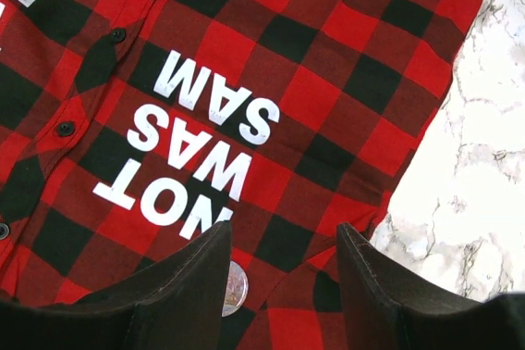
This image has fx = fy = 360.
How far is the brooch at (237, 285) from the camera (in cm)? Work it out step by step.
Actual span ≈ 3.5 cm
Edges: (233, 313), (240, 266)
Apparent span = √((240 - 233)² + (313 - 266)²) = 48 px
Depth = focal length · actual span / apparent span = 360 · 3.5 / 48 = 26.2 cm
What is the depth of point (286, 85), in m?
0.28
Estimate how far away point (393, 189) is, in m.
0.31
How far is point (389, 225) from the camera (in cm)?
31.1
